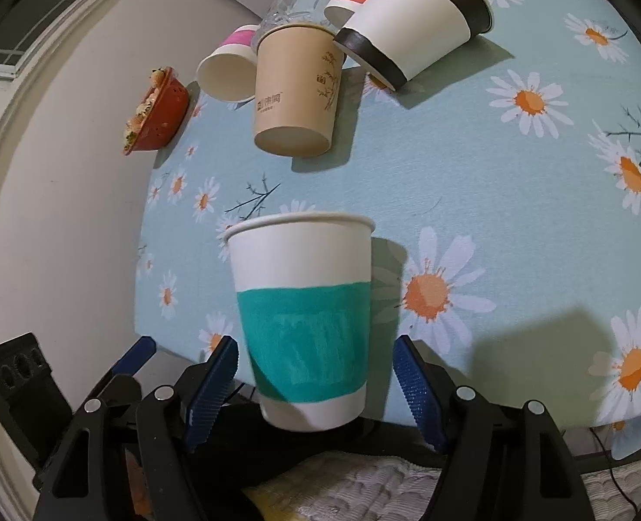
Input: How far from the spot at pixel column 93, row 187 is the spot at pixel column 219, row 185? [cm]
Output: 58.2 centimeters
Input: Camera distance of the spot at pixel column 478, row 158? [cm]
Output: 11.8 centimeters
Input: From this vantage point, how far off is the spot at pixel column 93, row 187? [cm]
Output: 51.0 centimeters
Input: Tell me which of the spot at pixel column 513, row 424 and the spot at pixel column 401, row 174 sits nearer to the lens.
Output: the spot at pixel column 513, row 424
